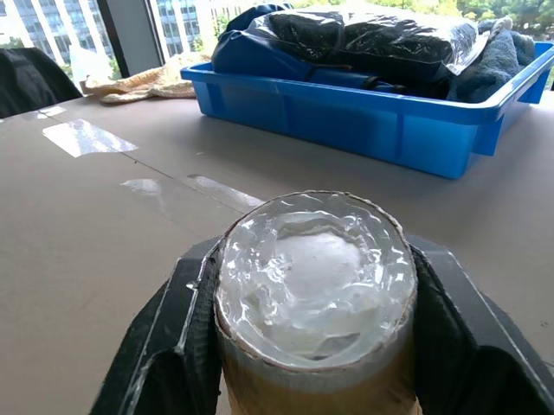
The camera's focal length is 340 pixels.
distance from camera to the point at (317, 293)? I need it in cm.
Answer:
It's about 7.1 cm away.
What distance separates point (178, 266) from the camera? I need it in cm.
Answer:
Point (178, 266) sits about 7.6 cm away.
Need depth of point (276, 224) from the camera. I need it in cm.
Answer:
The camera is 8.7 cm from point (276, 224).
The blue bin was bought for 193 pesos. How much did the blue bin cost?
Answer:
The blue bin cost 193 pesos.
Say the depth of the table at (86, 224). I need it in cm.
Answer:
Roughly 26.3 cm from the viewpoint.
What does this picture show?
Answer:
It shows a black gripper holding a brown cylinder with a clear, shiny top at a table with a blue bin on it.
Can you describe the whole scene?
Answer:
A black gripper holds a brown cylindrical object whose top is covered in clear, wrinkled plastic or tape, above a grayish-brown table with patches of tape on it. Behind it sits a blue bin filled with dark and blue items, some wrapped in plastic. Windows in the background show trees and a building outside.
